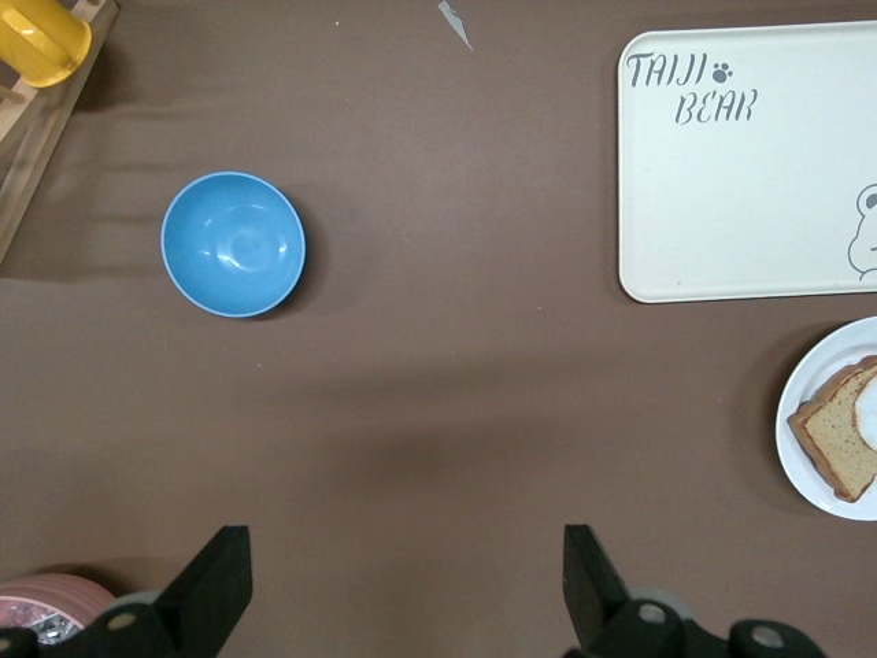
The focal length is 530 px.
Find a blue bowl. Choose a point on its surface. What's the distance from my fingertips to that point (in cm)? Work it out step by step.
Where the fingertips would meet: at (409, 535), depth ≈ 16.4 cm
Blue bowl: at (233, 233), depth ≈ 52.9 cm
Ahead = object depth - fingertip depth = 52.9 - 16.4 = 36.5 cm
Right of the fingertips ≈ -19.9 cm
Down from the fingertips ≈ -16.4 cm
Straight-line distance = √(ahead² + right² + down²) = √(36.5² + (-19.9)² + (-16.4)²) = 44.7 cm
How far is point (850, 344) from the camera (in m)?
0.551
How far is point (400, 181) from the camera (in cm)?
53.7
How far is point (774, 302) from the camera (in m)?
0.558
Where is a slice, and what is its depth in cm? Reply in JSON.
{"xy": [826, 431], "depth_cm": 54.1}
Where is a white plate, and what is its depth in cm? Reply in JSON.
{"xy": [851, 343], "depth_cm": 55.0}
